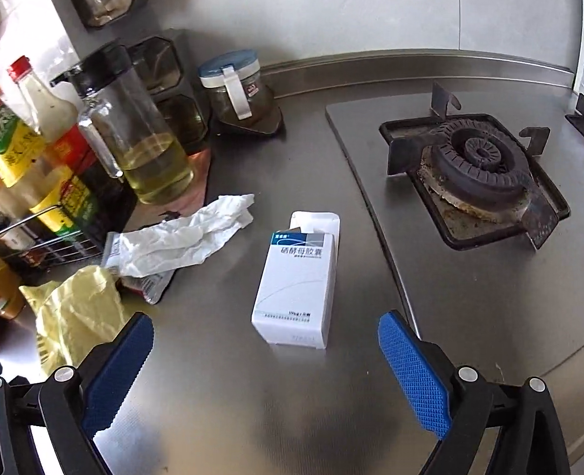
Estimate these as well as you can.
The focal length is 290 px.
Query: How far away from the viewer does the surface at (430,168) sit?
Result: It's roughly 268 millimetres from the lens.
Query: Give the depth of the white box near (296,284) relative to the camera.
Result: It's 180 millimetres away.
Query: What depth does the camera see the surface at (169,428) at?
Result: Maybe 168 millimetres.
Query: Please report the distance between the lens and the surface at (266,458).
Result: About 151 millimetres.
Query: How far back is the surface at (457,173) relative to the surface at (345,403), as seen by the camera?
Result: Looks like 71 millimetres.
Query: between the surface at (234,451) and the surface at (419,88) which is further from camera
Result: The surface at (419,88) is more distant.
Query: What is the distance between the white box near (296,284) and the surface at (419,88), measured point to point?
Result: The distance is about 424 millimetres.
